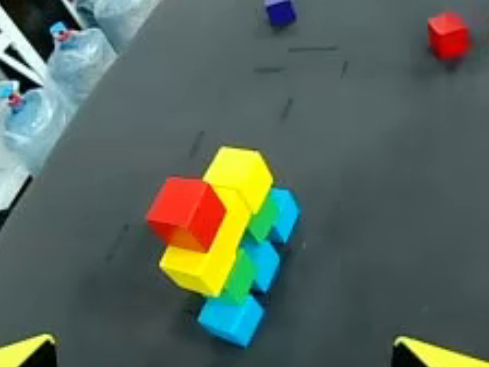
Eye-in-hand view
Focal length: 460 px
- From this photo, how wide is the red cube @ (188, 210) (centimeters)?
- 3.8 centimetres wide.
- Which one is less deep in the scene, the green cube @ (241, 276) or the purple cube @ (280, 12)?
- It's the green cube.
- Would you say the red cube @ (188, 210) or the yellow cube @ (236, 167) is farther from the camera?
- The yellow cube is farther.
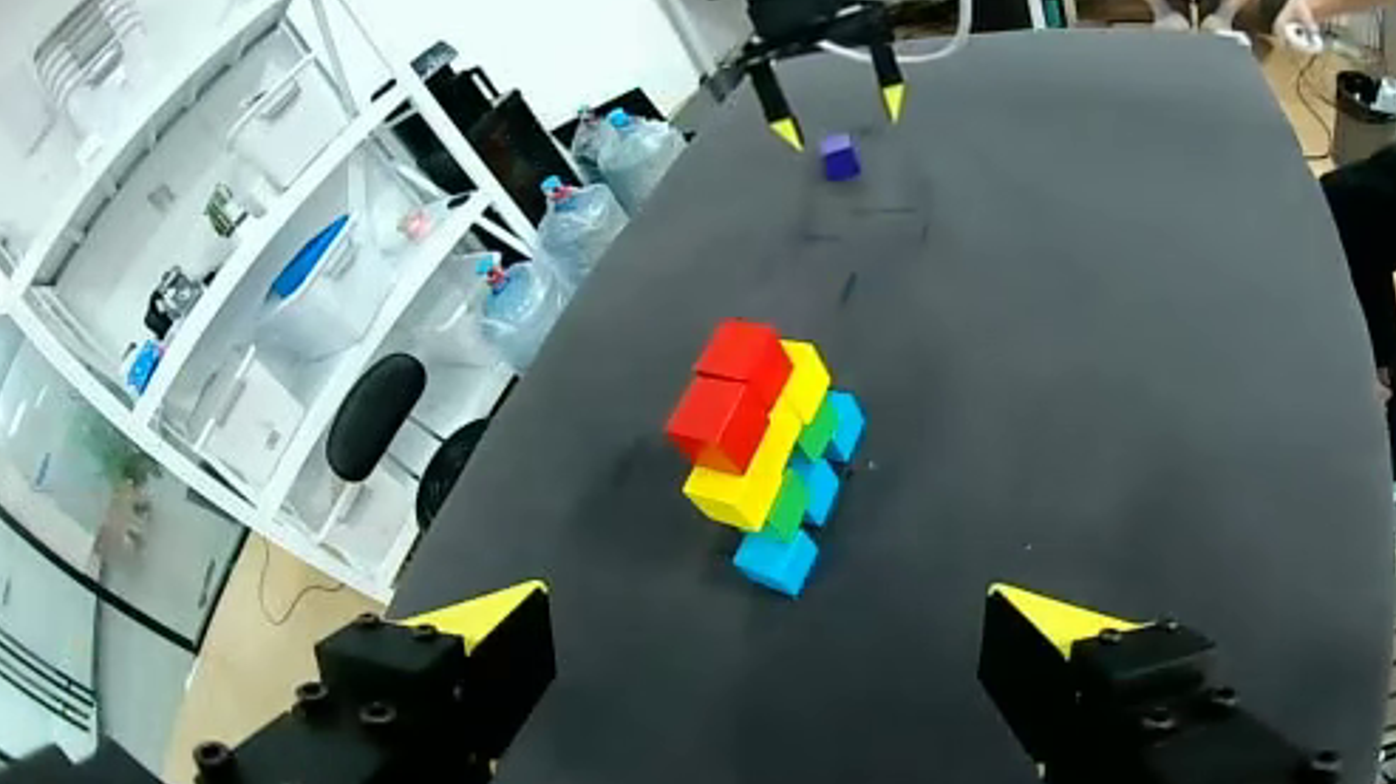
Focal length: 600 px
- Which one is less deep in the scene, the purple cube @ (839, 151) or the yellow cube @ (740, 502)?
- It's the yellow cube.
